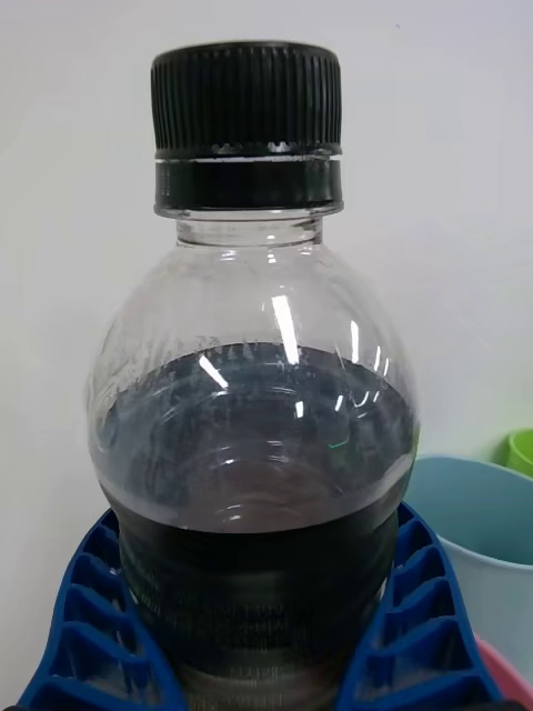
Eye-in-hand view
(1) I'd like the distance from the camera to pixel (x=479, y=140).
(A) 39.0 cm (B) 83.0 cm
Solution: (A) 39.0 cm
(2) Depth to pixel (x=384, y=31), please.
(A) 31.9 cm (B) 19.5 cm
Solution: (A) 31.9 cm
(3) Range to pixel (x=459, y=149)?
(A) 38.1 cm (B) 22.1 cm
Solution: (A) 38.1 cm
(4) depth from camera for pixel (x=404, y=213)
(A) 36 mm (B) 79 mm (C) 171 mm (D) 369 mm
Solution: (D) 369 mm
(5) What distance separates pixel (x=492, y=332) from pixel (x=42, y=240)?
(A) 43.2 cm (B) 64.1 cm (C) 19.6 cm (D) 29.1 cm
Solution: (A) 43.2 cm
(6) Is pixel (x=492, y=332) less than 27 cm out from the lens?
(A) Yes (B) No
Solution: (B) No
